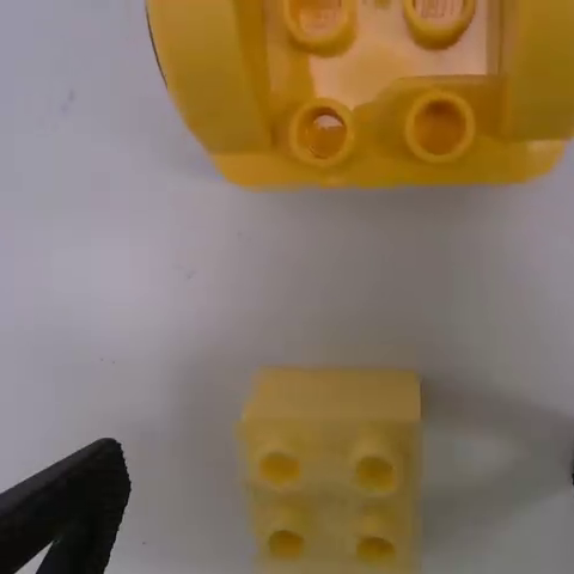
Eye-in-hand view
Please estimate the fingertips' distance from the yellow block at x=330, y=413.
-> 0.7 inches
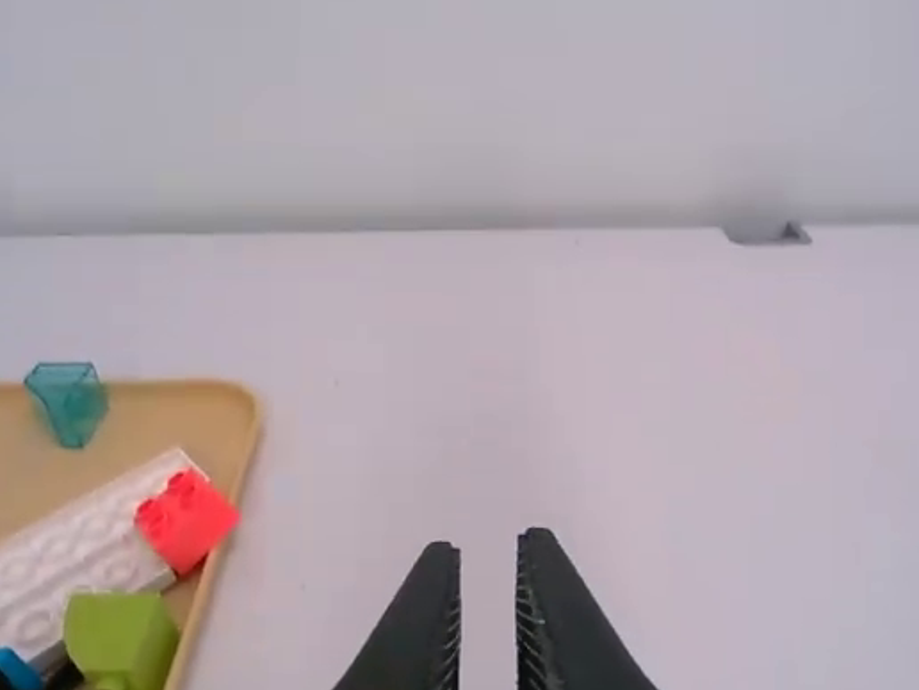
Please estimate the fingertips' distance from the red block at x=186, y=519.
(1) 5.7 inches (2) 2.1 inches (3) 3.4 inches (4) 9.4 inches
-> 4
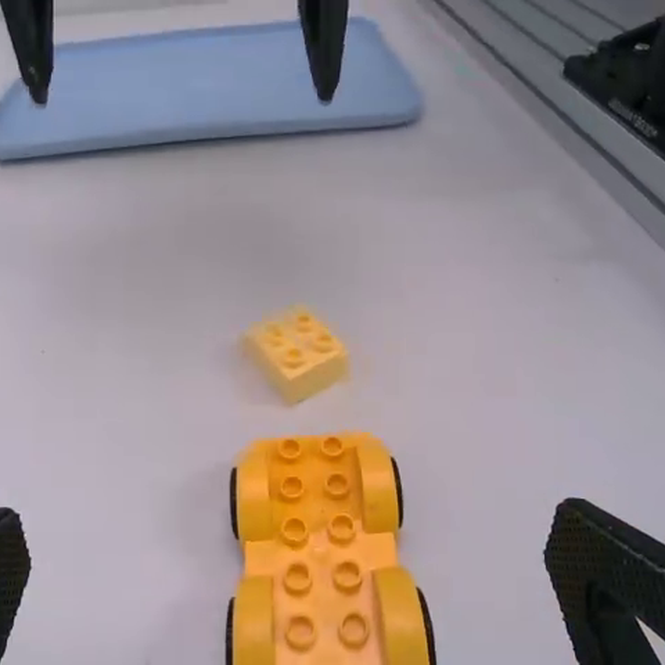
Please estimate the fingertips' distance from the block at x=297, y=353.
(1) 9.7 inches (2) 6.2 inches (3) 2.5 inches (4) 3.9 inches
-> 2
